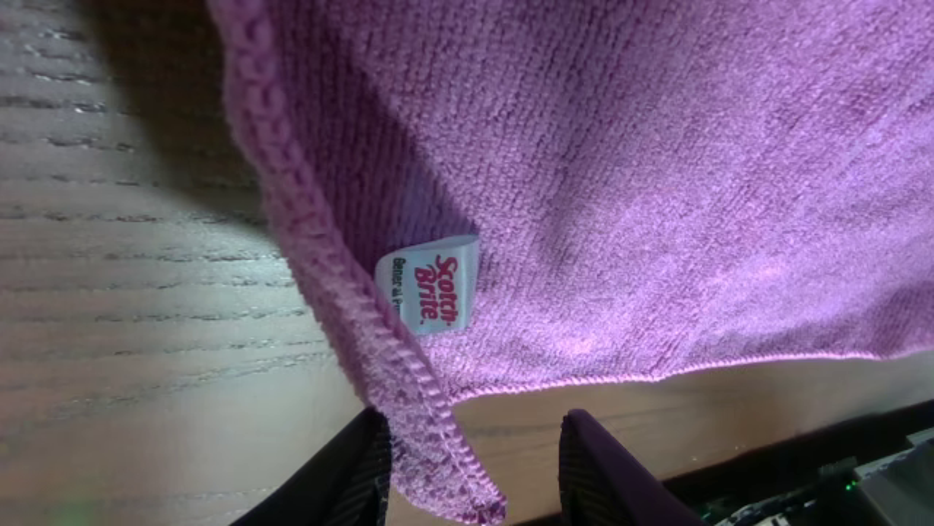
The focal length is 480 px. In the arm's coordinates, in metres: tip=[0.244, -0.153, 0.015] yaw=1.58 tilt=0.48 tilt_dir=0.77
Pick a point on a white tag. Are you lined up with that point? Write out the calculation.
White tag: at (426, 275)
Going straight down, the gripper lands at: (432, 339)
Offset right in the image ~ 0.000 m
Offset up in the image ~ 0.022 m
Image right, in the arm's axes = (cos(yaw), sin(yaw)) = (cos(1.58), sin(1.58)) = (-0.009, 1.000)
Image up, in the arm's axes = (-sin(yaw), cos(yaw)) = (-1.000, -0.009)
Move = offset right * image right + offset up * image up = 0.000 * (-0.009, 1.000) + 0.022 * (-1.000, -0.009) = (-0.022, 0.000) m
Goal = tip + move = (0.244, -0.153) + (-0.022, 0.000) = (0.222, -0.153) m
Length of the move = sqrt((-0.022)**2 + 0.000**2) = 0.022 m
Lined up (within 0.02 m)? 0.022 >= 0.02, so no
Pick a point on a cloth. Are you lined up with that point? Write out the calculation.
Cloth: at (673, 146)
Going straight down, the gripper lands at: (432, 339)
Offset right in the image ~ 0.053 m
Offset up in the image ~ 0.041 m
Image right, in the arm's axes = (cos(yaw), sin(yaw)) = (cos(1.58), sin(1.58)) = (-0.009, 1.000)
Image up, in the arm's axes = (-sin(yaw), cos(yaw)) = (-1.000, -0.009)
Move = offset right * image right + offset up * image up = 0.053 * (-0.009, 1.000) + 0.041 * (-1.000, -0.009) = (-0.041, 0.053) m
Goal = tip + move = (0.244, -0.153) + (-0.041, 0.053) = (0.203, -0.100) m
Length of the move = sqrt((-0.041)**2 + 0.053**2) = 0.067 m
Lined up (within 0.02 m)? 0.067 >= 0.02, so no
